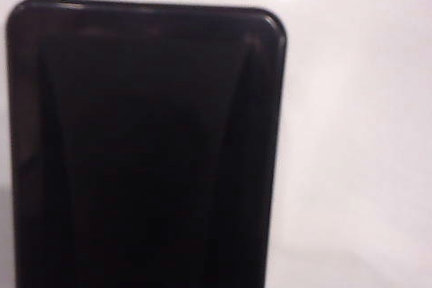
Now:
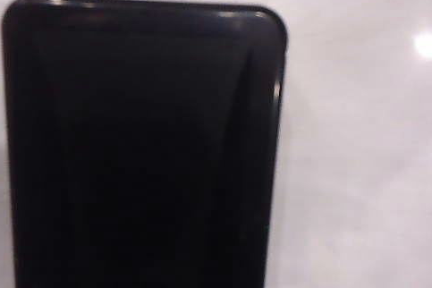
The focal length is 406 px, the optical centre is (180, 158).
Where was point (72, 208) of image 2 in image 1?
moved
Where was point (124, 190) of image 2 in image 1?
moved
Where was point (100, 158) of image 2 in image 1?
moved
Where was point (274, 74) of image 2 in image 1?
on the gripper
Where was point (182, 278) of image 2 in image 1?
moved
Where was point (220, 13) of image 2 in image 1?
moved
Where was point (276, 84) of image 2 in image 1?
moved
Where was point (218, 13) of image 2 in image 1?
moved
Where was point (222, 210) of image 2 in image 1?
moved
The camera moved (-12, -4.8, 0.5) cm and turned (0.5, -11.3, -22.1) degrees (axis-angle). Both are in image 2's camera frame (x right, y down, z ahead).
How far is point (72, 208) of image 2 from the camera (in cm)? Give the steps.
Match in image 1: it moved, so can't triangulate
Estimated depth ≈ 7.8 cm
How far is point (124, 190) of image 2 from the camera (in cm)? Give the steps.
Match in image 1: it moved, so can't triangulate
Estimated depth ≈ 7.8 cm
